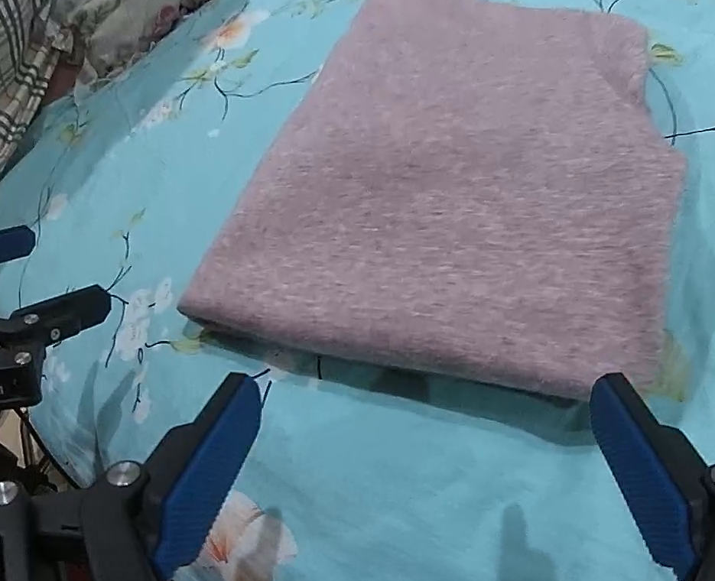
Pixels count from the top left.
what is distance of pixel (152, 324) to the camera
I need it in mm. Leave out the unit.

261

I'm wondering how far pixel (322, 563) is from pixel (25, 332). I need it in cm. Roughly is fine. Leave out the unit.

15

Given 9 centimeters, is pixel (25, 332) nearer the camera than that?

no

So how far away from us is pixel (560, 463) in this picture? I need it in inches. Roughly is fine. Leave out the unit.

7

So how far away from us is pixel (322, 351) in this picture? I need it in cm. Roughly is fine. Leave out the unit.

20

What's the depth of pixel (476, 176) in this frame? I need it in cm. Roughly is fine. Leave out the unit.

20

